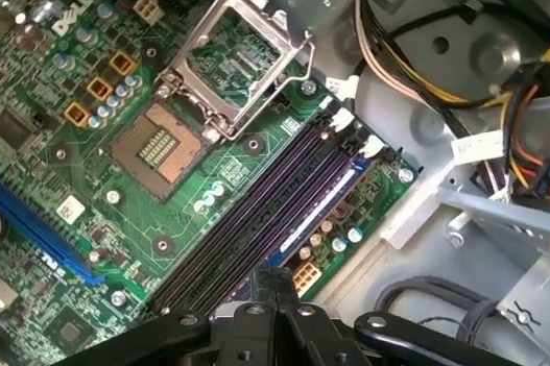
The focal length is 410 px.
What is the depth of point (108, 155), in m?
0.224
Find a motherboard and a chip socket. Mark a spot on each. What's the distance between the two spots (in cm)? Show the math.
Motherboard: pixel (80, 205), depth ≈ 22.8 cm
Chip socket: pixel (157, 149), depth ≈ 22.6 cm
Gap across the image ≈ 5.3 cm
Depth gap = 22.8 - 22.6 = 0.2 cm
Total distance = √(gap across the image² + depth gap²) = √(5.3² + 0.2²) = 5.3 cm
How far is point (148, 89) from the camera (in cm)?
22.6
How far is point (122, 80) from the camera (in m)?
0.225
